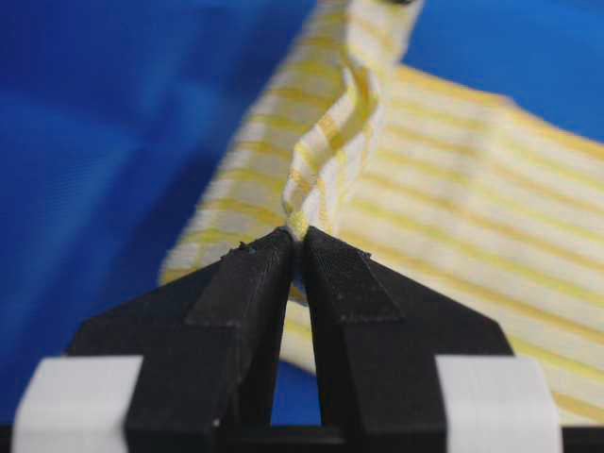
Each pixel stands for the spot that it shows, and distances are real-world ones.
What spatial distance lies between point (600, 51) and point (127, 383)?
0.913 feet

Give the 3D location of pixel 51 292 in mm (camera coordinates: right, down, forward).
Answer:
(-86, 25, 214)

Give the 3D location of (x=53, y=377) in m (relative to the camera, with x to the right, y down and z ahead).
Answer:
(-0.027, 0.018, 0.069)

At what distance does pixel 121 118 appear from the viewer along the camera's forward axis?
0.245 meters

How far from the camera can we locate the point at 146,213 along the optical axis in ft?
0.750

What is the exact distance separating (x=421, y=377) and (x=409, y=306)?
0.059 feet

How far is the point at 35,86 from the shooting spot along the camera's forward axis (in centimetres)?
25.2

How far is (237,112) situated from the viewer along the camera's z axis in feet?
0.817

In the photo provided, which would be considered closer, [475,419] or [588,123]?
[475,419]

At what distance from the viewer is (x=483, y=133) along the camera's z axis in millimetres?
248

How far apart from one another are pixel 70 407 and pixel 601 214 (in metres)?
0.227

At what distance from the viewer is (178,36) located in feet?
0.868

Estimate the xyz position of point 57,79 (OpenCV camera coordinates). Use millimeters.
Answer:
(-99, -61, 253)

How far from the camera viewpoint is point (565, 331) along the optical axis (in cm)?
21.7

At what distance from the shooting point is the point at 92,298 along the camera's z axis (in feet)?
0.703

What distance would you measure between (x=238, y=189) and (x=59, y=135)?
0.077 meters

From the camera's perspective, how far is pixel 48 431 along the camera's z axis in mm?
64

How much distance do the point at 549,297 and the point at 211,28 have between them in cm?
18.0

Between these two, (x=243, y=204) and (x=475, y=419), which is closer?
(x=475, y=419)

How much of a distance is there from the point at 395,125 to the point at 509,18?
8.6 cm

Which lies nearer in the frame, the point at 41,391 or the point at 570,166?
the point at 41,391
